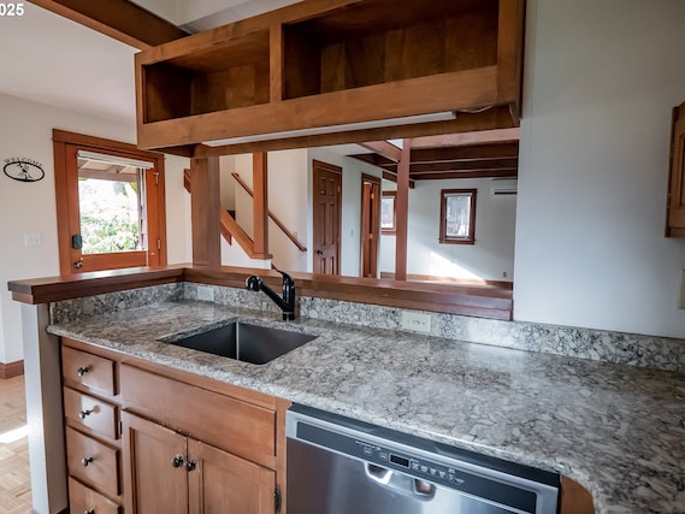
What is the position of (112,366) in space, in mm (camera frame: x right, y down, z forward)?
(-844, 403, 1414)

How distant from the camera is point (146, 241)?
14.3ft

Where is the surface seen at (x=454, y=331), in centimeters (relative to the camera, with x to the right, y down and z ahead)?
(43, 28, 142)

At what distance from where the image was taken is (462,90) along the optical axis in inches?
38.4

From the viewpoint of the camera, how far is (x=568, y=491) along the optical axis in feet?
2.36

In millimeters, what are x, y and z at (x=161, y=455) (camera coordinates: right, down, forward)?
(-617, 680, 1310)

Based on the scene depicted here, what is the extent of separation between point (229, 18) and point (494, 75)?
1414 millimetres

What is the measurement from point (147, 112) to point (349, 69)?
0.86 metres

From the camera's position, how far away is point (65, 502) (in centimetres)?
168

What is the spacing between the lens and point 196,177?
2184mm

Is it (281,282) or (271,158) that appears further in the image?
(271,158)

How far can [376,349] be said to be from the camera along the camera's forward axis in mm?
1312

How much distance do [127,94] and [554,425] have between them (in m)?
3.55

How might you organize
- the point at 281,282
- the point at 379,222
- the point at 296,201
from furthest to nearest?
the point at 379,222, the point at 296,201, the point at 281,282

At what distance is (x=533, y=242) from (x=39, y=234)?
4012mm

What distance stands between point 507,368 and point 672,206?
67 centimetres

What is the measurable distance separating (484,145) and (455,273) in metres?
3.97

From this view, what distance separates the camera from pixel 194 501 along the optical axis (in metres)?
1.24

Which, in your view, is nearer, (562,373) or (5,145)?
(562,373)

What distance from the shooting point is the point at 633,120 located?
1131mm

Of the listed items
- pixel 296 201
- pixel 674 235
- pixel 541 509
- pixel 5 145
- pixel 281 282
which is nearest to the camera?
pixel 541 509

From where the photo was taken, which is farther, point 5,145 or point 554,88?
point 5,145

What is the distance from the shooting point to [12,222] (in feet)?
10.7
